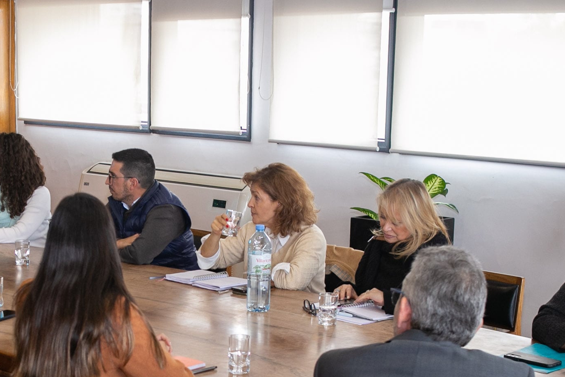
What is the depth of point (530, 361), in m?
3.28
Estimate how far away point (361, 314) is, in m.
3.99
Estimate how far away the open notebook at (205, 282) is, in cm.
456.2
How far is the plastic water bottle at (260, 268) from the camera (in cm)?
400.0
